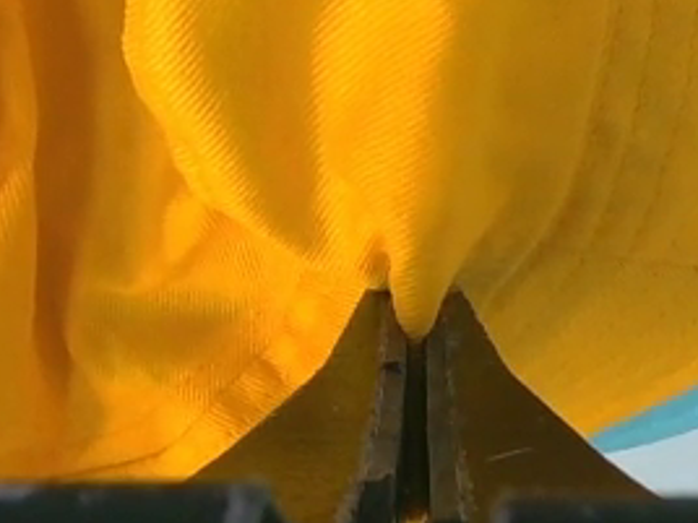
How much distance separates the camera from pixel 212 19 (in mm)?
129

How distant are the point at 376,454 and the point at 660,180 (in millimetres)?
91

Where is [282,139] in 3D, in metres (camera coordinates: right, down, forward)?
(-0.009, -0.016, 0.136)

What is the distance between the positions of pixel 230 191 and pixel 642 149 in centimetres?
6.5

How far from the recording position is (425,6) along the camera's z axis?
0.13m

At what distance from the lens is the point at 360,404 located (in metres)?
0.10

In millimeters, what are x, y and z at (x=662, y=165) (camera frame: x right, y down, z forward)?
(49, -15, 160)

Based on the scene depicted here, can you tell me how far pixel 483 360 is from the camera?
11.3 cm

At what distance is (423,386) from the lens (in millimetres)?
107

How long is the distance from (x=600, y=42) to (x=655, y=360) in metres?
0.06

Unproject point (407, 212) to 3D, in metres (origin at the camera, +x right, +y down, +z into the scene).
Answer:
(0.007, -0.006, 0.128)

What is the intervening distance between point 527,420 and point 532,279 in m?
0.07

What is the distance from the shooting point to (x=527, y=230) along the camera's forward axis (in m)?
0.15

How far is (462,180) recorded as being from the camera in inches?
5.18

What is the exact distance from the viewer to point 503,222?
0.487 feet

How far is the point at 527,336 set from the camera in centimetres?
16.6
